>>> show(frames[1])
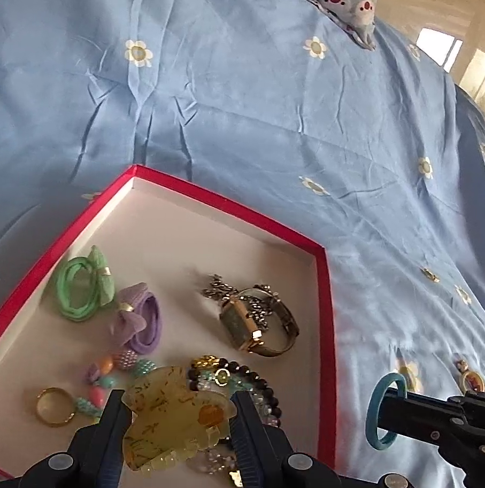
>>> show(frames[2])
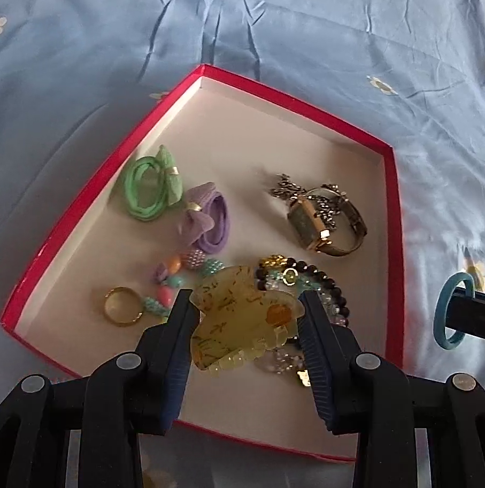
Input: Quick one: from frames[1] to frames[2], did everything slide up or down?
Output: Up
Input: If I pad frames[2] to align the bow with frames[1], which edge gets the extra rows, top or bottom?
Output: Top
